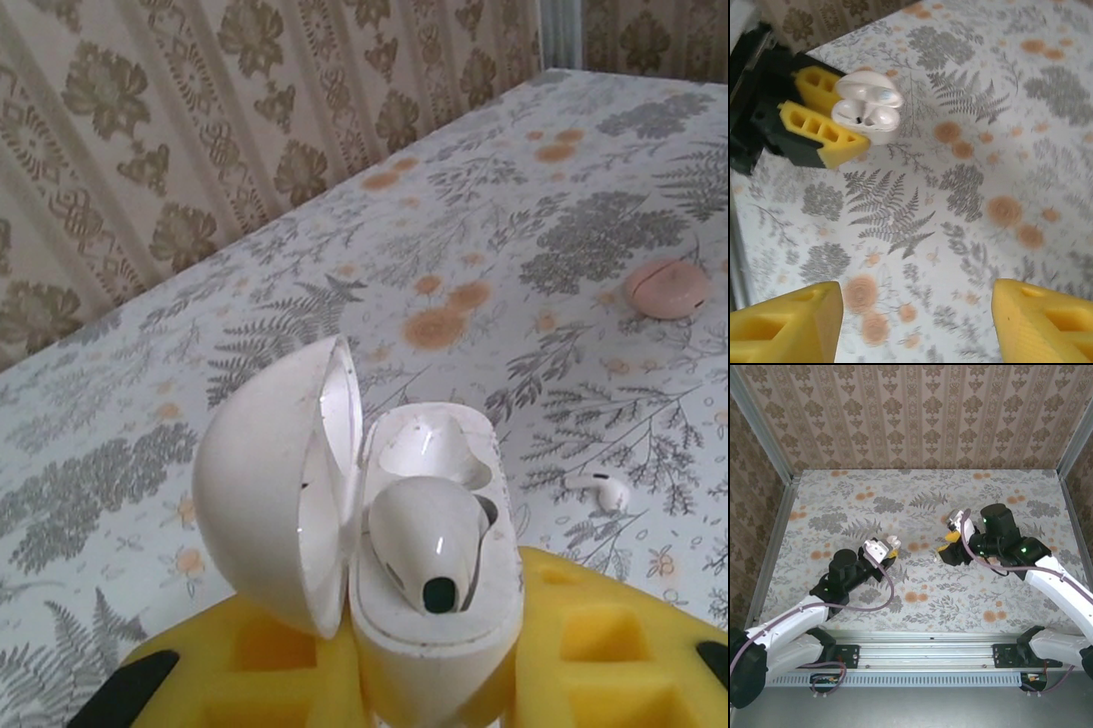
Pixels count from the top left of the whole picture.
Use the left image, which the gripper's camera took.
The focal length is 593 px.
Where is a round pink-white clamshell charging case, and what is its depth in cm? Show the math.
Pixel: (668, 291)
Edge pixels: (626, 289), (709, 289)
Span in the image = 709 - 626 = 83 px
Physical span: about 5.1 cm
Depth = focal length * physical span / span in the image = 593 * 5.1 / 83 = 36.4 cm
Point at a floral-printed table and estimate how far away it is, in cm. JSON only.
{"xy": [694, 137], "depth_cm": 56.2}
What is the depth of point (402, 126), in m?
0.690
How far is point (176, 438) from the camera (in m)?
0.386
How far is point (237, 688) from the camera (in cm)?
5.7
